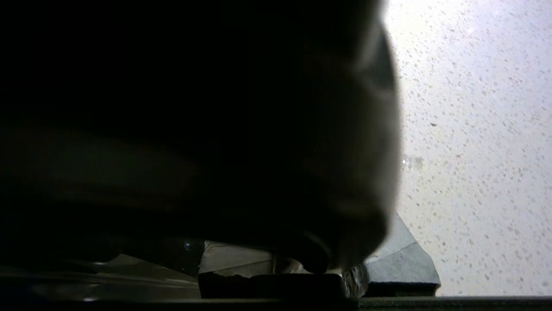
Q: How much farther from the camera is the spot at x=487, y=55 than the spot at x=490, y=238?
A: 26.9cm
B: 7.0cm
C: 13.7cm
D: 3.6cm
A: B
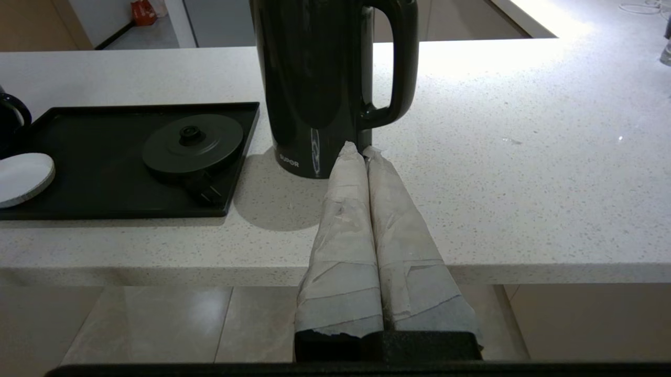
Q: How much farther from the camera is the spot at x=255, y=328 than the black kettle at x=314, y=83?
A: 36.5cm
B: 55.0cm
C: 82.9cm
A: C
